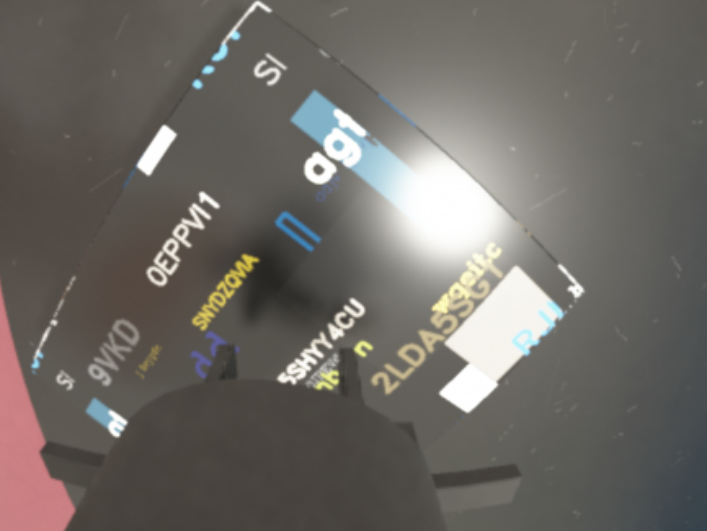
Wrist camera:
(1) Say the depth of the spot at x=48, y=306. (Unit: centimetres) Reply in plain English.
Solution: The distance from the camera to the spot at x=48, y=306 is 21.1cm.
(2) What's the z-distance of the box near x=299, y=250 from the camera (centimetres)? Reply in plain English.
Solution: From where the picture was taken, the box near x=299, y=250 is about 16.0cm away.
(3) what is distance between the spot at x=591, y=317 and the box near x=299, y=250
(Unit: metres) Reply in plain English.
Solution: Going straight from the spot at x=591, y=317 to the box near x=299, y=250 covers 0.190m.
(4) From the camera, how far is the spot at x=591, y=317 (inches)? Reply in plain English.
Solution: The distance between the lens and the spot at x=591, y=317 is 9.2in.
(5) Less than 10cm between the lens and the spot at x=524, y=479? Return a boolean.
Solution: False
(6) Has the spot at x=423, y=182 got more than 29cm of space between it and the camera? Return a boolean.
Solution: False
